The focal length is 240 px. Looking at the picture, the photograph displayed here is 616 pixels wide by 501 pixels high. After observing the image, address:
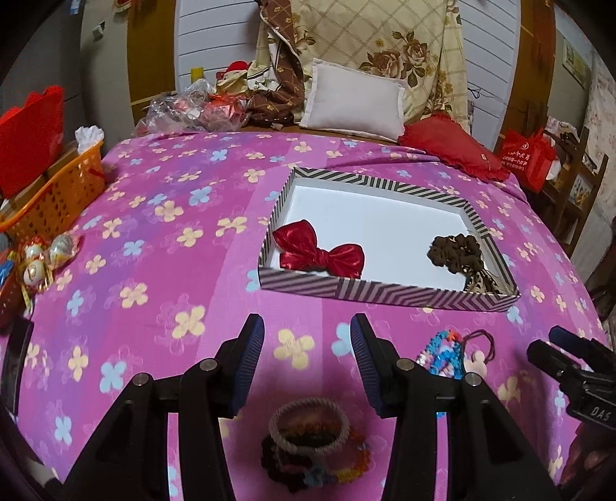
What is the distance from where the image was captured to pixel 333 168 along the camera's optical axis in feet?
1.47

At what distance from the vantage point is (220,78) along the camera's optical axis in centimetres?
81.5

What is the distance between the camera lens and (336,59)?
0.74m

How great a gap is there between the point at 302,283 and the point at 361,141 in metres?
0.56

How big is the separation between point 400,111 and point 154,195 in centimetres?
92.6

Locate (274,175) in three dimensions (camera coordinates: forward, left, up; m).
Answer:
(0.402, 0.060, 0.149)

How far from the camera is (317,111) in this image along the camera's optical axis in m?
0.76

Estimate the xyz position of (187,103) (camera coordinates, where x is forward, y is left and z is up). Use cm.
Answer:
(69.8, 47.7, 61.2)

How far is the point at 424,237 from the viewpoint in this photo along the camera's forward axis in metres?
0.32

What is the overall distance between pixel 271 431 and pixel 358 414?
0.07m

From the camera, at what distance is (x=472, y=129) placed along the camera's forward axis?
2.897 ft

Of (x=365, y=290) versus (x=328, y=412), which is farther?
(x=365, y=290)

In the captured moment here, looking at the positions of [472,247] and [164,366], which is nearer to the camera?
[164,366]

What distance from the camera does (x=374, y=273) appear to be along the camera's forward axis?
270 mm

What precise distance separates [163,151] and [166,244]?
1.404 ft

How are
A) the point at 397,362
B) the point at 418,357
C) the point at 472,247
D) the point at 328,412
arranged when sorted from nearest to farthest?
the point at 397,362
the point at 328,412
the point at 418,357
the point at 472,247

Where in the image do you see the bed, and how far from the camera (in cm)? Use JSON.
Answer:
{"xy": [154, 216], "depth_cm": 30.6}

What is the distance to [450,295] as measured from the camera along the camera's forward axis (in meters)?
0.21

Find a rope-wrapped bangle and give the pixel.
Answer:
(308, 428)
